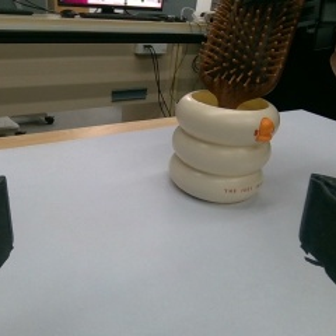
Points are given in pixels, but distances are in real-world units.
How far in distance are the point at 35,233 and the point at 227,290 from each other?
16.0 centimetres

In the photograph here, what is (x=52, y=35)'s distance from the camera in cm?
98.8

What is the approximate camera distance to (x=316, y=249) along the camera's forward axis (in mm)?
94

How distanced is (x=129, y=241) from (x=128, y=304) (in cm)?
6.3

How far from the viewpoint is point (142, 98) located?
5.492 feet

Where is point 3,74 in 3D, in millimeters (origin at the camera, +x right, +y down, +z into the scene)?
(-707, -404, 1221)

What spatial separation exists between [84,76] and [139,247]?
134.1 centimetres

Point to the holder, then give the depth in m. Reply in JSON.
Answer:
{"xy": [223, 147], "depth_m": 0.299}

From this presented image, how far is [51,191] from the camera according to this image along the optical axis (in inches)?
12.11

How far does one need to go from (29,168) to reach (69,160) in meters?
0.051

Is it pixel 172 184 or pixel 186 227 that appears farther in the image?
pixel 172 184

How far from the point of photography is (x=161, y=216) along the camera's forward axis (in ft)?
0.966

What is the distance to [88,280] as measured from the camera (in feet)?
0.700

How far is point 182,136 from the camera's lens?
0.317m

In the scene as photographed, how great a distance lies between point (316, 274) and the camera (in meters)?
0.253

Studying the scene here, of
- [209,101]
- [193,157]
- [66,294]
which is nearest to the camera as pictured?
[66,294]

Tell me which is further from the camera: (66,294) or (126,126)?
(126,126)

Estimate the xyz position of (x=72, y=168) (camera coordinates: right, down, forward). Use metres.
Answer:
(-0.116, 0.001, 0.356)
